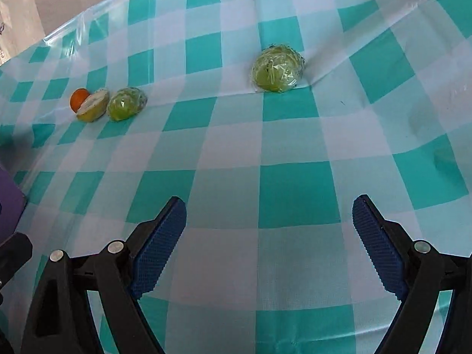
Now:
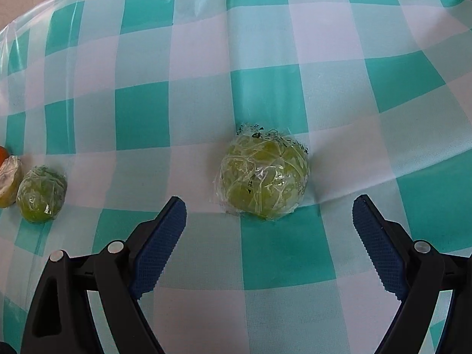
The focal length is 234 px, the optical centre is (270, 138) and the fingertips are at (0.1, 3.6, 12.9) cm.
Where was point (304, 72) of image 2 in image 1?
[300, 19]
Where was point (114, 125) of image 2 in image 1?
[185, 60]
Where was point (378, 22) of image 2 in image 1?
out of view
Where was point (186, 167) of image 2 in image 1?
[232, 75]
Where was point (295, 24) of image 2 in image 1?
out of view
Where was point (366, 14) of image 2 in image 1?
out of view
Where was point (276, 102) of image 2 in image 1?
[285, 36]
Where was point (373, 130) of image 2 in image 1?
[338, 39]
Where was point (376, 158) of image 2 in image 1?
[338, 50]
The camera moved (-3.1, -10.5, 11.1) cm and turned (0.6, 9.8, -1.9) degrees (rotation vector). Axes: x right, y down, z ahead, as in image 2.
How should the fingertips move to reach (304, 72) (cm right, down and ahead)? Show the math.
In image 1: (300, 19)
Lens distortion: too large to triangulate
Depth by eye ≈ 18.2 cm
Right of the camera = (x - centre x) × depth / focal length = (304 - 270) × 18.2 / 234 = 2.6 cm
Down from the camera = (y - centre y) × depth / focal length = (72 - 138) × 18.2 / 234 = -5.1 cm
From the fingertips = (right, down, depth) - fingertips = (2.6, -5.1, 18.2) - (0.1, 3.6, 12.9) = (2.5, -8.7, 5.3) cm
Is that point where the fingertips would close? no
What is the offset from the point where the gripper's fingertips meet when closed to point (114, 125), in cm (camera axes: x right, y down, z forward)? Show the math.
In image 1: (185, 60)
Lens distortion: too large to triangulate
Depth by eye ≈ 17.8 cm
Right of the camera ≈ -14.1 cm
Down from the camera ≈ -1.2 cm
From the fingertips = (right, down, depth) - fingertips = (-14.1, -1.2, 17.8) - (0.1, 3.6, 12.9) = (-14.2, -4.8, 4.9) cm
Is that point where the fingertips would close? no
